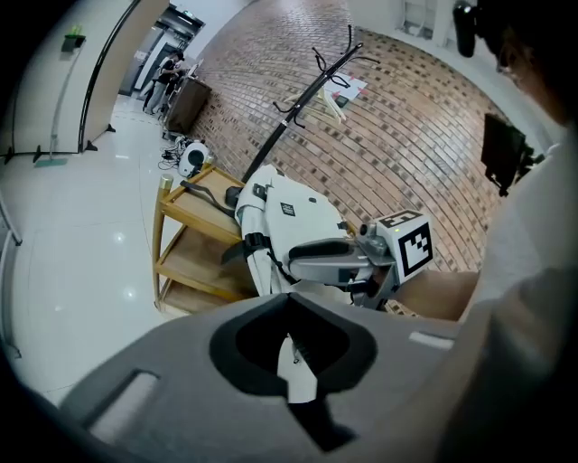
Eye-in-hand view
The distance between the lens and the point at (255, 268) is 23.9 cm.
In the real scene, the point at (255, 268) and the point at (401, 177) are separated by 95.2 cm, point to point.
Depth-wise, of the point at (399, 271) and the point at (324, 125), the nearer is the point at (399, 271).
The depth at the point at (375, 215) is 77.7 cm.
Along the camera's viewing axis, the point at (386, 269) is 13.9 cm out.
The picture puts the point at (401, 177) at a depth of 67.0 cm.
